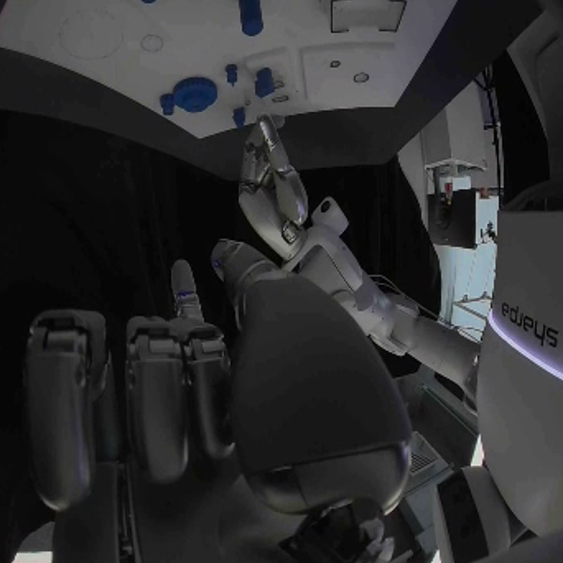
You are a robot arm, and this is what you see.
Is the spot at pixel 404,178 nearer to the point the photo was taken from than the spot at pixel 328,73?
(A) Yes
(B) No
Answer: (B)
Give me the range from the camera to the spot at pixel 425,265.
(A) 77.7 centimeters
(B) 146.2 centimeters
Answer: (B)
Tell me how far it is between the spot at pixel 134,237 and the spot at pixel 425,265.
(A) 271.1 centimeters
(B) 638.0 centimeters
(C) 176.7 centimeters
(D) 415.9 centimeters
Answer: (C)
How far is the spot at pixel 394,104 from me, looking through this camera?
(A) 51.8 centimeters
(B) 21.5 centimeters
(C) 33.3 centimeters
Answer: (C)
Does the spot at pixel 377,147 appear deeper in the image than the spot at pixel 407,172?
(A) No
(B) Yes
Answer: (A)
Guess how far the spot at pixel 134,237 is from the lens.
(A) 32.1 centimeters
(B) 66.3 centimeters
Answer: (B)
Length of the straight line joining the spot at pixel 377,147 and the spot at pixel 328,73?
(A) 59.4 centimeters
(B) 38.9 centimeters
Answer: (B)
